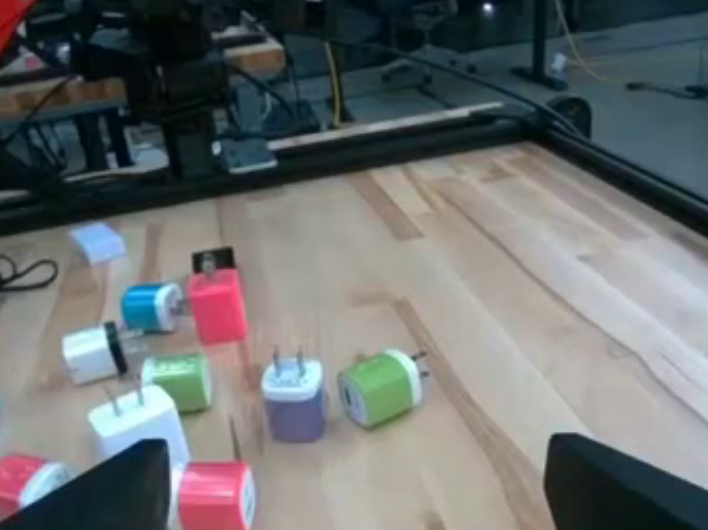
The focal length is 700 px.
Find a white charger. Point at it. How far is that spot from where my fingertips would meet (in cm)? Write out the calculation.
Where the fingertips would meet: pixel (380, 475), depth ≈ 10.9 cm
White charger: pixel (136, 416), depth ≈ 33.6 cm
Forward = object depth - fingertip depth = 33.6 - 10.9 = 22.7 cm
Right of the fingertips ≈ -9.6 cm
Down from the fingertips ≈ 1.0 cm
Straight-line distance = √(forward² + right² + down²) = √(22.7² + (-9.6)² + 1.0²) = 24.7 cm
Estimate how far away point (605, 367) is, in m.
0.385
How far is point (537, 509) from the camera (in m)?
0.305
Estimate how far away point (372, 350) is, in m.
0.432
